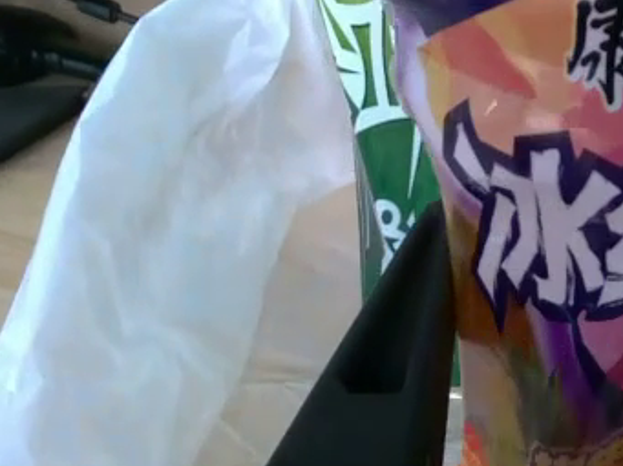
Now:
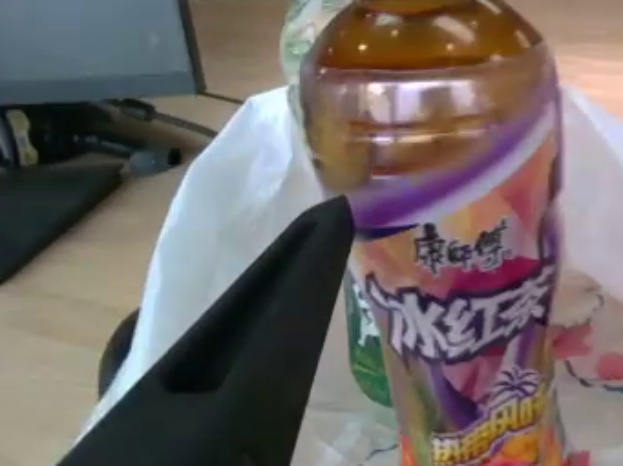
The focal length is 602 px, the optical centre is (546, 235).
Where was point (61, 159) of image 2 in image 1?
[17, 82]
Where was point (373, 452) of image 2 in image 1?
hidden
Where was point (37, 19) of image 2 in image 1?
out of view
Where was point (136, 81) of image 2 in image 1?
out of view
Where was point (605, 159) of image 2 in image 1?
out of view
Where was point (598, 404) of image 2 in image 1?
out of view
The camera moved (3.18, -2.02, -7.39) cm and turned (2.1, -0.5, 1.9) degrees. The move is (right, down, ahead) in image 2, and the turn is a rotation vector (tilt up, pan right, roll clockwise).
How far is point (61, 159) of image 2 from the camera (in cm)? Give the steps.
In image 1: (17, 82)
Lens distortion: too large to triangulate
Depth by eye ≈ 55.6 cm
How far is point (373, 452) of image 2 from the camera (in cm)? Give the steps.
In image 1: hidden, so can't triangulate
Depth by eye ≈ 25.0 cm
